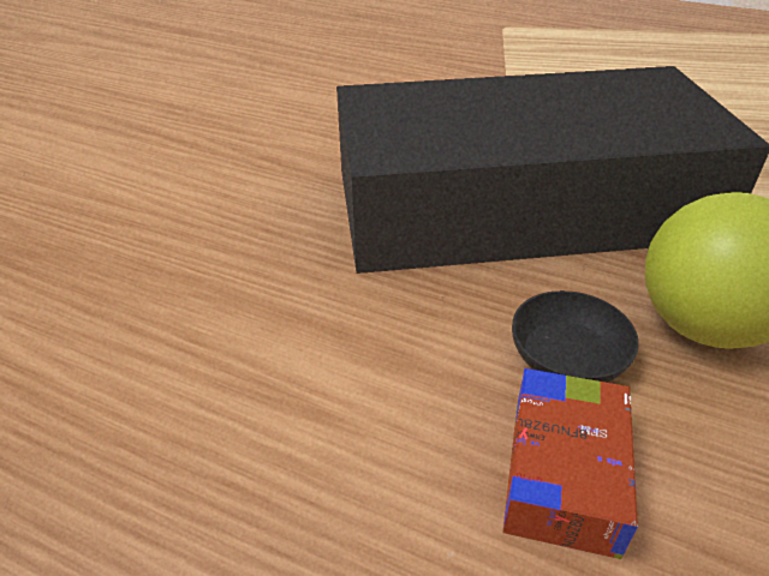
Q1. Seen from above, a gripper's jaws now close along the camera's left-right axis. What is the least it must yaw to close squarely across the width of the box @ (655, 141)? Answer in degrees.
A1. 83 deg.

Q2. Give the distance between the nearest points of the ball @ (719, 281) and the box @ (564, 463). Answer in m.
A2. 0.047 m.

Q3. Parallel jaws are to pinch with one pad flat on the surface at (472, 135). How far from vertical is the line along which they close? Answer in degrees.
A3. 0 deg.

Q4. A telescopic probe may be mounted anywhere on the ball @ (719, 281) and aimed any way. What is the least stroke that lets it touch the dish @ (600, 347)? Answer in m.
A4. 0.014 m.

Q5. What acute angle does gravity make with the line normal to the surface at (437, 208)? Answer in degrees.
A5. 90 deg.

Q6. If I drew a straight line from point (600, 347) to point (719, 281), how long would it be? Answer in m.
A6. 0.059 m.

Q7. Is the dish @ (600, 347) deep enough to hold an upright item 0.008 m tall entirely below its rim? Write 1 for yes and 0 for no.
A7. 1

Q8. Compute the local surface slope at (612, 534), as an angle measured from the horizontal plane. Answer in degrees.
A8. 90 deg.

